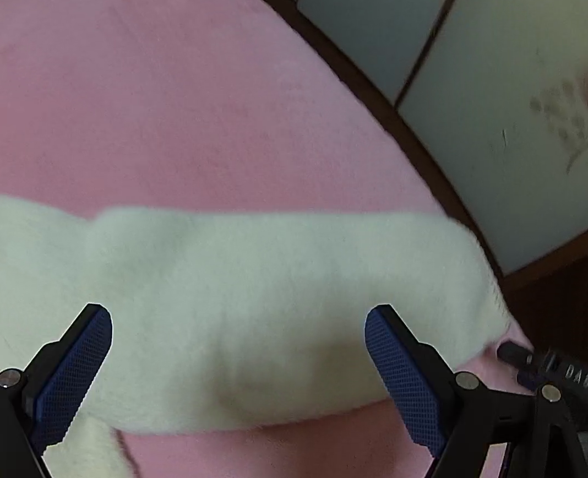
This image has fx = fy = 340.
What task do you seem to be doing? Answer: Handling or folding a white garment
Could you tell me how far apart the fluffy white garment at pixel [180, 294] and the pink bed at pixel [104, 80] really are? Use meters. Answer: 0.287 m.
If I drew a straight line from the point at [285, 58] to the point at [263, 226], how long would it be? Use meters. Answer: 0.242 m.
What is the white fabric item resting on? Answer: The white fabric item is lying on a pink surface.
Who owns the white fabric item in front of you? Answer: I can't tell from the photo who owns the white fabric item.
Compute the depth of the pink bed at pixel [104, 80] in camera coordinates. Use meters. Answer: 0.330 m.
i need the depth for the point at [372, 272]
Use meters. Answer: 0.281 m.
